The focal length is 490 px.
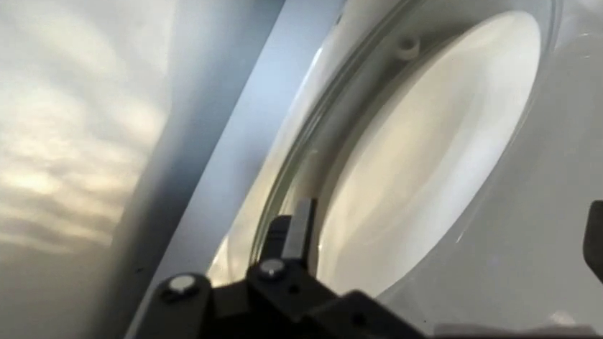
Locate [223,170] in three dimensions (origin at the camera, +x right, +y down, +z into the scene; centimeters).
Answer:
(-3.2, 0.0, 21.4)

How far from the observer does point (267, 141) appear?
199mm

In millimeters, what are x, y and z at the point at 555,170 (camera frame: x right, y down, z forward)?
(207, 1, 382)

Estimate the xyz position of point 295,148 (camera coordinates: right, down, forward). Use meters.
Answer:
(-0.002, -0.009, 0.199)

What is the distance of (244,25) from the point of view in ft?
0.685

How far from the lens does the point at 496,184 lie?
1.350ft

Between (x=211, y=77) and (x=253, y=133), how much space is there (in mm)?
32

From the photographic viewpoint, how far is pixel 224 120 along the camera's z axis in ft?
0.762

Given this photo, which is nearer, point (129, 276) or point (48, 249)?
point (48, 249)

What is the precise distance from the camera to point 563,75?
373 mm

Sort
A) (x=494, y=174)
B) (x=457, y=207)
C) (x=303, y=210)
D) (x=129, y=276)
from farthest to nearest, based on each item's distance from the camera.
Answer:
1. (x=494, y=174)
2. (x=457, y=207)
3. (x=129, y=276)
4. (x=303, y=210)

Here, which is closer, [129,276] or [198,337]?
[198,337]

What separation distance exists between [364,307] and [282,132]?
0.111 m

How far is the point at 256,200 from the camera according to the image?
20.8 centimetres

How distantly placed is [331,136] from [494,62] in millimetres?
116

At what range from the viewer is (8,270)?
0.661 feet

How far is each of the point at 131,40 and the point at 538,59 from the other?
22.4 centimetres

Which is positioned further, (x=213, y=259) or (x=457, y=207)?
(x=457, y=207)

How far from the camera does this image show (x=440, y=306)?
427 millimetres

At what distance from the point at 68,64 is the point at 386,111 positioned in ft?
0.411

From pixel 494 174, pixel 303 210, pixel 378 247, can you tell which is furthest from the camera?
pixel 494 174

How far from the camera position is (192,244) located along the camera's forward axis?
0.735 ft

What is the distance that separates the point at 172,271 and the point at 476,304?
0.286m
